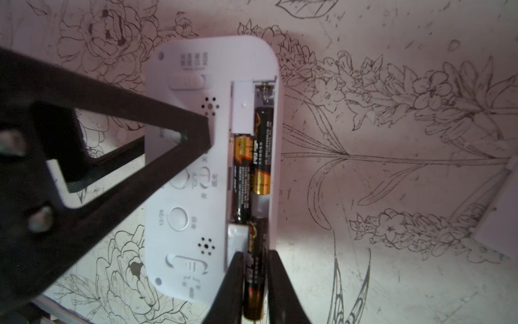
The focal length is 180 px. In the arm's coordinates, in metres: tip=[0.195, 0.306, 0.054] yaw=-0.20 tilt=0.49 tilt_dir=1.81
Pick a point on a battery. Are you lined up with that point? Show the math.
Battery: pixel (254, 292)
Spot straight below the gripper: (255, 262)
Offset right in the image ≈ 0.001 m
Offset up in the image ≈ -0.009 m
Image right, in the arm's axes = (cos(yaw), sin(yaw)) = (cos(-0.20), sin(-0.20)) = (0.980, -0.199)
Image up, in the arm's axes = (-sin(yaw), cos(yaw)) = (0.199, 0.980)
Move = offset right × image right + offset up × image up = 0.001 × (0.980, -0.199) + (-0.009) × (0.199, 0.980) = (-0.001, -0.009) m
New position = tip + move = (0.195, 0.306) + (-0.001, -0.009) = (0.194, 0.297) m
Length of the move = √((-0.001)² + (-0.009)²) = 0.009 m
Lined up (within 0.02 m)? 0.009 < 0.02, so yes
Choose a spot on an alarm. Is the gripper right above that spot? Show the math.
Alarm: pixel (193, 179)
Spot straight below the gripper: (255, 262)
Offset right in the image ≈ -0.034 m
Offset up in the image ≈ 0.040 m
Image right, in the arm's axes = (cos(yaw), sin(yaw)) = (cos(-0.20), sin(-0.20)) = (0.980, -0.199)
Image up, in the arm's axes = (-sin(yaw), cos(yaw)) = (0.199, 0.980)
Move = offset right × image right + offset up × image up = -0.034 × (0.980, -0.199) + 0.040 × (0.199, 0.980) = (-0.025, 0.046) m
New position = tip + move = (0.195, 0.306) + (-0.025, 0.046) = (0.170, 0.352) m
Length of the move = √((-0.025)² + 0.046²) = 0.052 m
Lined up (within 0.02 m)? 0.052 ≥ 0.02, so no
